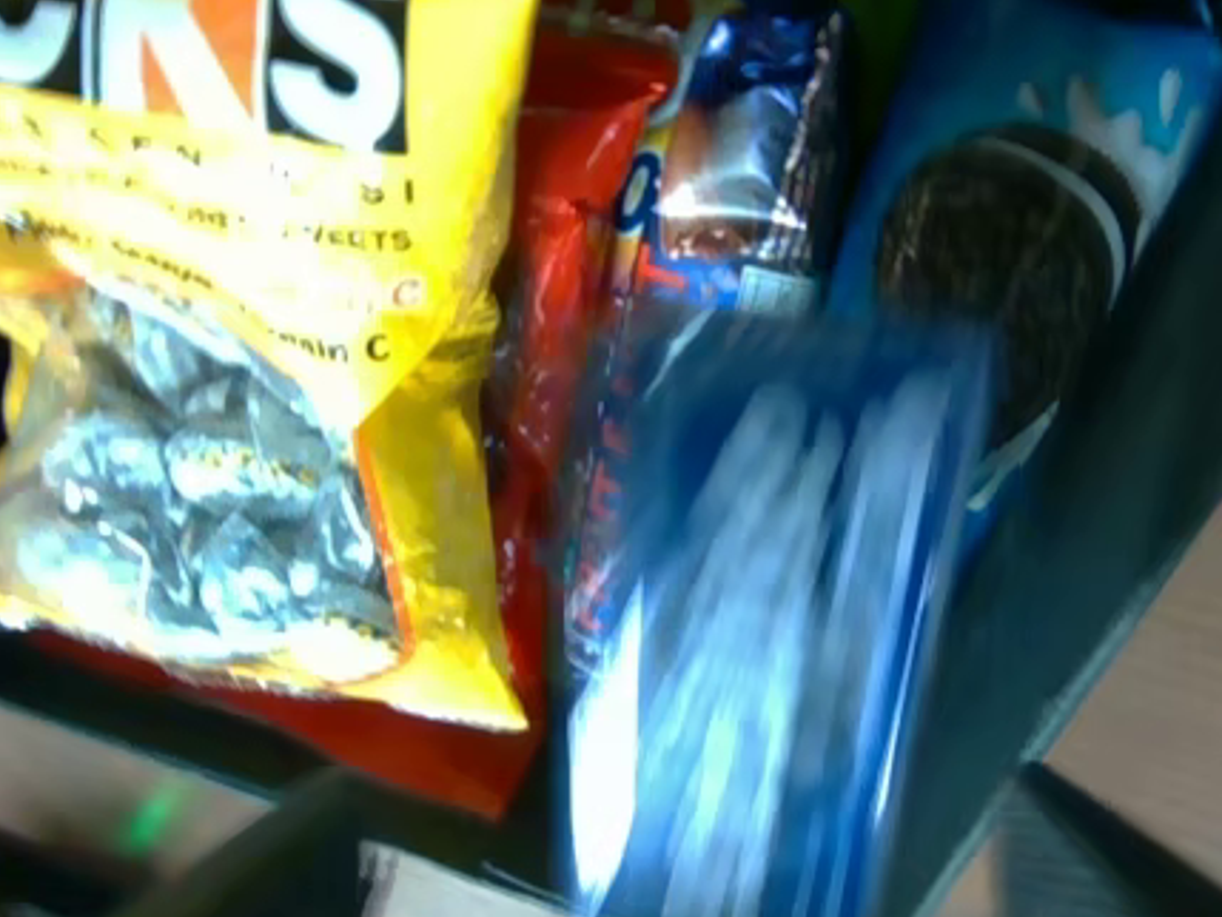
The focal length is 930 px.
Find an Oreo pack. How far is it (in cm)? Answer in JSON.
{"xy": [1061, 95], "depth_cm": 11.3}
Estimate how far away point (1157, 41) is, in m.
0.108
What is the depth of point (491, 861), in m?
0.182
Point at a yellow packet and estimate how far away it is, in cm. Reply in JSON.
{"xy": [24, 138], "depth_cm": 10.2}
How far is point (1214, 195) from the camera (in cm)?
12.1
